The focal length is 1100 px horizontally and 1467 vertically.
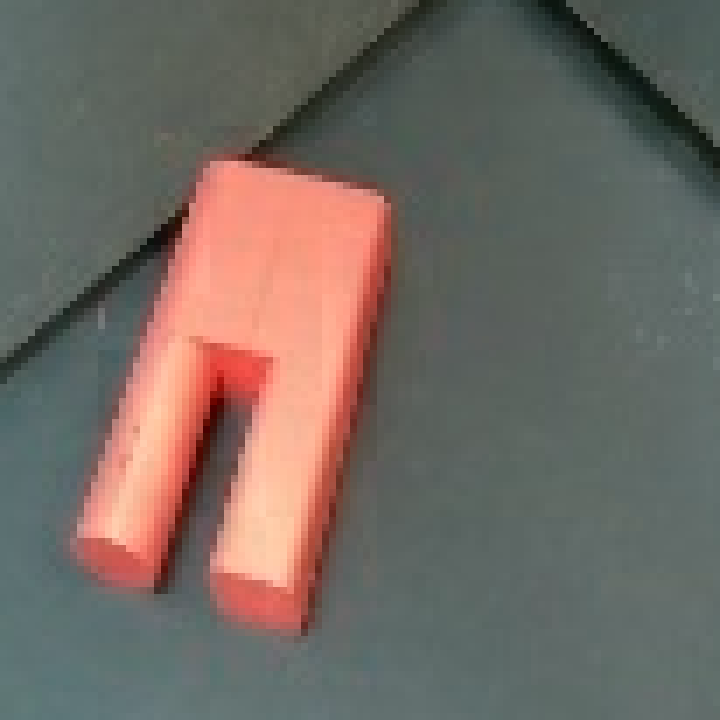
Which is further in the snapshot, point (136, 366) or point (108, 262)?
point (108, 262)

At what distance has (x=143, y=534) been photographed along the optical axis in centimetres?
29.9

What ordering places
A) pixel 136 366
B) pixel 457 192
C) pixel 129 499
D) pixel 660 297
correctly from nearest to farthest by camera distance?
pixel 129 499, pixel 136 366, pixel 660 297, pixel 457 192

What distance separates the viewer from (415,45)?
0.39m

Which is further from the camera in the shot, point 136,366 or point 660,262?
point 660,262

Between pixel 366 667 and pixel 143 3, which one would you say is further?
pixel 143 3

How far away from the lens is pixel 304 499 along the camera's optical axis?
0.29m

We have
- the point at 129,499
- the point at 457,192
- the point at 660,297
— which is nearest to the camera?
the point at 129,499

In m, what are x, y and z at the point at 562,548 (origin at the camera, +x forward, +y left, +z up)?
(0.308, -0.057, -0.040)

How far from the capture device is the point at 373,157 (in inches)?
14.65

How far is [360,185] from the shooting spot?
368 millimetres

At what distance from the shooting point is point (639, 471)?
12.45 inches

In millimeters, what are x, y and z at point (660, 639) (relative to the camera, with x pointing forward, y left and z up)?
(295, -82, -57)

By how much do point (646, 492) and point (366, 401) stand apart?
0.09 meters

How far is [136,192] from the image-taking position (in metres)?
0.35

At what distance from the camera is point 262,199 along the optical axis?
0.34 metres

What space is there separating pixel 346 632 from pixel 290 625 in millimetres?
16

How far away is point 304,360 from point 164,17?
0.333ft

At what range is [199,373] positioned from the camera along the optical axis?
319 millimetres

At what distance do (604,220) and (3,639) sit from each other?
0.666ft

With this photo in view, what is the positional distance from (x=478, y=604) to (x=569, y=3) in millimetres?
172

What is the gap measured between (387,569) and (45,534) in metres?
0.10

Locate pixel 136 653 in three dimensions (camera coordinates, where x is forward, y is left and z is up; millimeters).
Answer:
(306, 59, -58)
